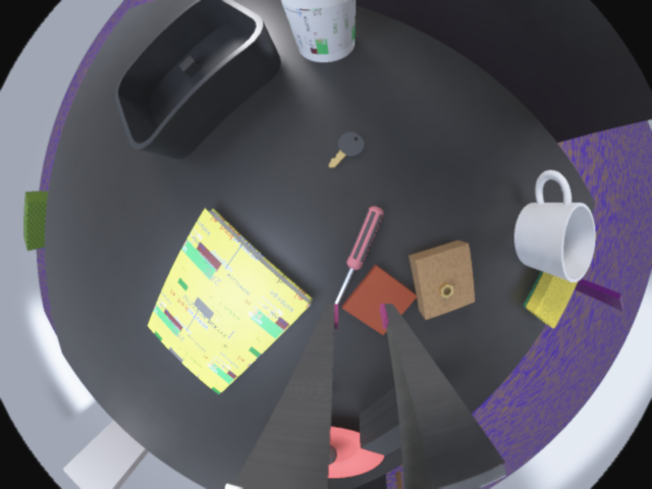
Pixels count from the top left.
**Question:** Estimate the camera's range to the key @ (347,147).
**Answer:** 20.5 centimeters

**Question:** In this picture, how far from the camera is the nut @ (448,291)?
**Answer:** 19.1 centimeters

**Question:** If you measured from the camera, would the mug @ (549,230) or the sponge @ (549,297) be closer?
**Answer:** the mug

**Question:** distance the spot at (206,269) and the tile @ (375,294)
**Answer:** 18.5 centimeters

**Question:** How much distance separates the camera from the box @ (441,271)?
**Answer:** 19.2 centimeters

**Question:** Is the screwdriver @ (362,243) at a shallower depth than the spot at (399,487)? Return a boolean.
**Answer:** true

